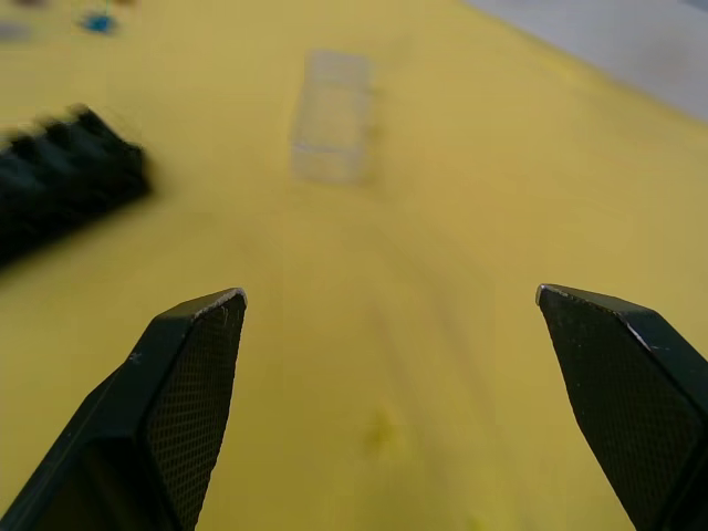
**Question:** How far away from the viewer does the spot at pixel [121, 193] sit (centimetres)? Reply in plain English.
**Answer:** The camera is separated from the spot at pixel [121, 193] by 20.1 cm.

**Question:** Distance of the spot at pixel [644, 323] from camera < 10 cm?
**Answer:** yes

**Question:** If you measured straight from the spot at pixel [121, 193] to the spot at pixel [385, 427] with a ruler, what would you get (centimetres)? Reply in plain English.
**Answer:** Going straight from the spot at pixel [121, 193] to the spot at pixel [385, 427] covers 15.8 cm.

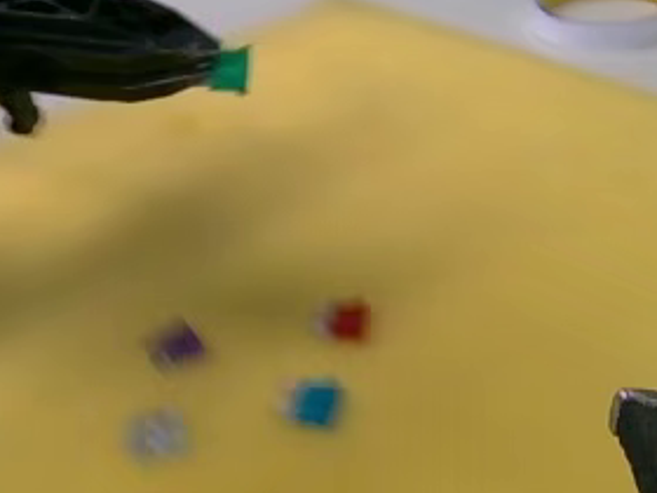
**Question:** How far away from the viewer does the spot at pixel [158, 327] sit (centimetres)? Reply in plain English.
**Answer:** The camera is separated from the spot at pixel [158, 327] by 31.9 cm.

**Question:** Distance of the spot at pixel [99, 92] from camera < 50 cm?
**Answer:** yes

**Question:** If you measured straight from the spot at pixel [146, 414] to the spot at pixel [99, 92] with a ruler, what would you get (centimetres)? Reply in plain English.
**Answer:** Going straight from the spot at pixel [146, 414] to the spot at pixel [99, 92] covers 10.3 cm.

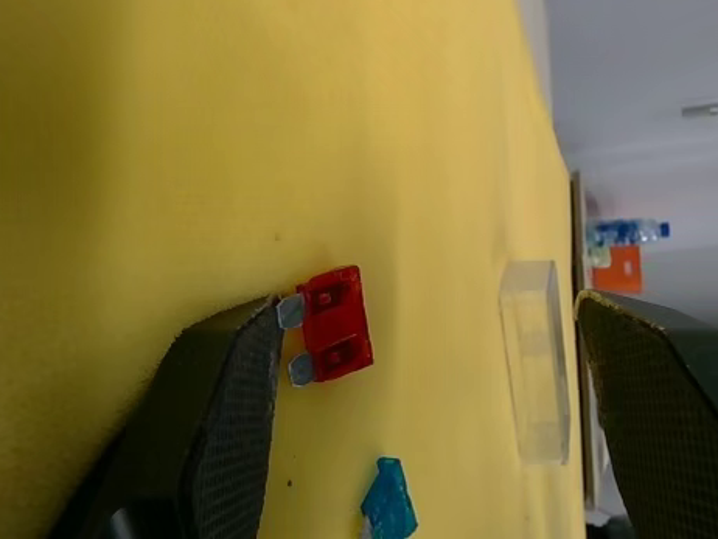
**Question:** How far away from the viewer does the spot at pixel [339, 219] sit (centimetres)? Reply in plain English.
**Answer:** The camera is separated from the spot at pixel [339, 219] by 13.3 cm.

**Question:** Distance of the spot at pixel [513, 342] from camera < 46 cm?
**Answer:** yes

**Question:** If you measured straight from the spot at pixel [513, 342] to the spot at pixel [117, 403] with a ruler, what would you get (centimetres)? Reply in plain English.
**Answer:** Going straight from the spot at pixel [513, 342] to the spot at pixel [117, 403] covers 25.2 cm.

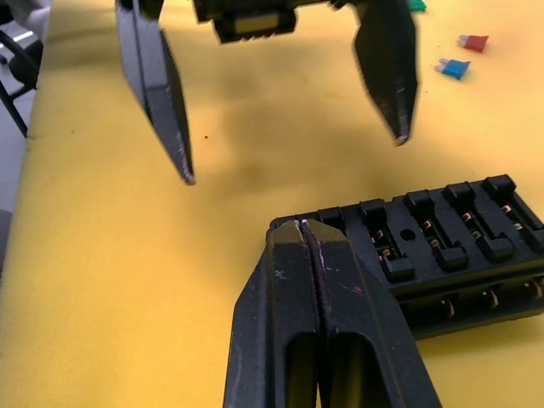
**Question:** How far away from the viewer does the spot at pixel [402, 23] sit (centimetres)? Reply in plain English.
**Answer:** The camera is separated from the spot at pixel [402, 23] by 12.6 cm.

**Question:** Distance of the spot at pixel [392, 109] from camera < 6 cm?
**Answer:** no

**Question:** If you measured straight from the spot at pixel [125, 359] to the spot at pixel [402, 23] with a ruler, what would you get (centimetres)? Reply in plain English.
**Answer:** Going straight from the spot at pixel [125, 359] to the spot at pixel [402, 23] covers 16.0 cm.

